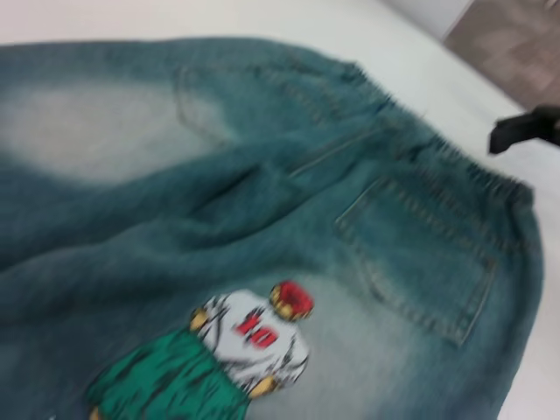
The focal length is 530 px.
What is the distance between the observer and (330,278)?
0.32m

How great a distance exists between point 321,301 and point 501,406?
127 mm

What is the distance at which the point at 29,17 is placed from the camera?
374mm

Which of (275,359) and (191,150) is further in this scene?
(191,150)

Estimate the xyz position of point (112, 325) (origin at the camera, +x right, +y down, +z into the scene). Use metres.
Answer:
(-0.070, 0.049, 0.232)

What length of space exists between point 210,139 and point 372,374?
0.19 m

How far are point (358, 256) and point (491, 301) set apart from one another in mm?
117

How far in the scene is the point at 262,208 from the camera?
1.037 ft

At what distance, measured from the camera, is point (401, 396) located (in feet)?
0.94

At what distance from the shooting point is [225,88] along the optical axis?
42.5 centimetres

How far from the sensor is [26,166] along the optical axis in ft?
0.91

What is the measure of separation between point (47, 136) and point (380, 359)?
0.730ft

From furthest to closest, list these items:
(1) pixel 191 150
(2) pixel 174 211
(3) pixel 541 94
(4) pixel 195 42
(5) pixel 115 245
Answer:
(3) pixel 541 94 → (4) pixel 195 42 → (1) pixel 191 150 → (2) pixel 174 211 → (5) pixel 115 245

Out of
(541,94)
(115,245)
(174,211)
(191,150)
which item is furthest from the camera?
(541,94)

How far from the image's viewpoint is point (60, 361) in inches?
8.35

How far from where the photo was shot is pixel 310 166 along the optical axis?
0.38 m

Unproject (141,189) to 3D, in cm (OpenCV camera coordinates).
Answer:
(-6.9, -1.2, 27.9)

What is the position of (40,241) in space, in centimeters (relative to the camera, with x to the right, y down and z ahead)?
(-10.4, 1.2, 24.0)

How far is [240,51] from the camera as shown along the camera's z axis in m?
0.48

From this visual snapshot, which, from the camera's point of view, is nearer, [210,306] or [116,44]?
[210,306]

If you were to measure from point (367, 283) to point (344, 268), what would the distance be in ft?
0.06

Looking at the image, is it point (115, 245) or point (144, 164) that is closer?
point (115, 245)
